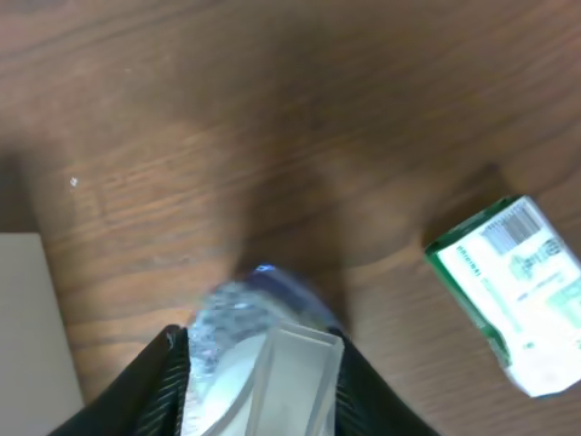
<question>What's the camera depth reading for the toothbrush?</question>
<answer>Can't see any toothbrush</answer>
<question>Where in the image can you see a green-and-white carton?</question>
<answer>(533, 297)</answer>
